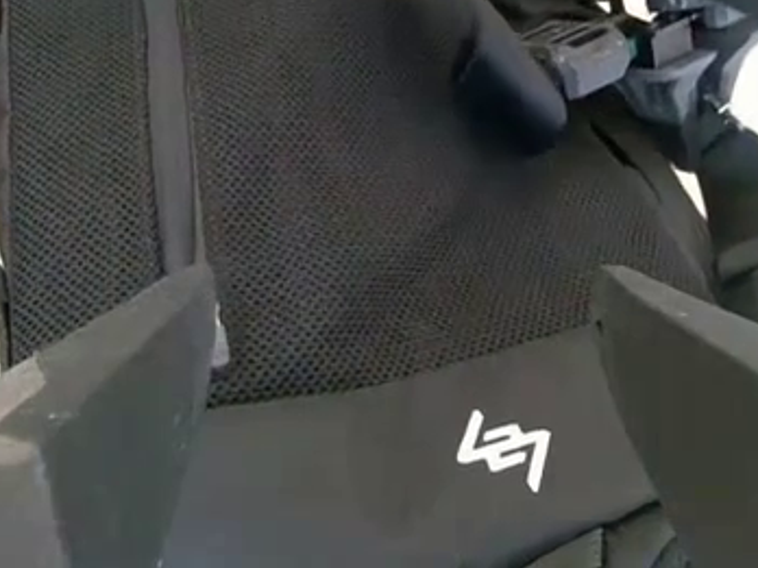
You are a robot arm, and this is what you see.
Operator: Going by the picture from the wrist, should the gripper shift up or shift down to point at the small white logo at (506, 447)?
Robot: Down.
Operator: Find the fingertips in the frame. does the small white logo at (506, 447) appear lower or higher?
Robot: Lower.
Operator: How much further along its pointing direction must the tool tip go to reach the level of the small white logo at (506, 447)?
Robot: 6.0 cm.
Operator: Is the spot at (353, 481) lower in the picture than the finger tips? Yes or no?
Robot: Yes.
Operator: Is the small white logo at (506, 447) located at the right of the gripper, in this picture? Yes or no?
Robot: Yes.
